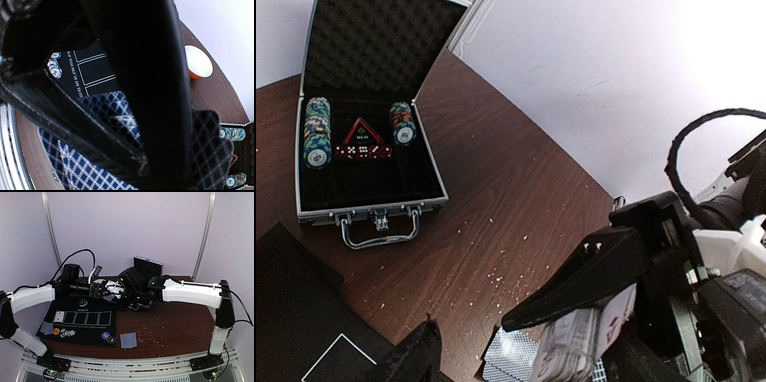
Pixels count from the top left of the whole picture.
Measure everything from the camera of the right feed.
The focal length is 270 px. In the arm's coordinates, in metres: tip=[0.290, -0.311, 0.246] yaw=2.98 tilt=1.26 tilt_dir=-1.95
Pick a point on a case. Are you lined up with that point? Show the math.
Case: pixel (375, 213)
Where the gripper would land if lowered straight down: (405, 369)
Offset right in the image ~ -0.082 m
Offset up in the image ~ 0.163 m
Image right, in the arm's axes = (cos(yaw), sin(yaw)) = (cos(2.98), sin(2.98)) = (-0.987, 0.161)
Image up, in the arm's axes = (-sin(yaw), cos(yaw)) = (-0.161, -0.987)
Move = offset right * image right + offset up * image up = -0.082 * (-0.987, 0.161) + 0.163 * (-0.161, -0.987) = (0.055, -0.174) m
Target = tip + move = (0.290, -0.311) + (0.055, -0.174) = (0.345, -0.485) m
Length of the move = sqrt(0.055**2 + (-0.174)**2) = 0.182 m
Lined up (within 0.02 m)? 0.182 >= 0.02, so no
